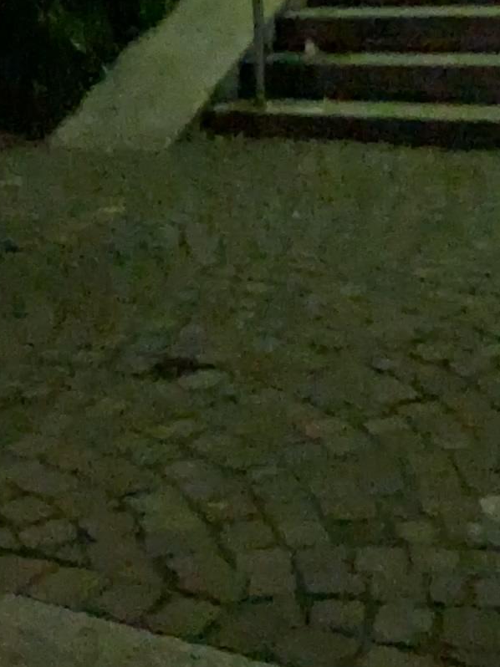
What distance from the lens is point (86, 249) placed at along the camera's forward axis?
12.3 ft

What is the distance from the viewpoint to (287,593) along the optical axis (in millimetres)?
1861

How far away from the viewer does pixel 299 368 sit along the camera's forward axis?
2740 mm

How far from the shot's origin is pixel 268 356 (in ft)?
9.27

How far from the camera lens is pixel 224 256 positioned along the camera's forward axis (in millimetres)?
3602

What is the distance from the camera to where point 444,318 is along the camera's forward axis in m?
2.99

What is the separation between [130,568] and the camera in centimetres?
195
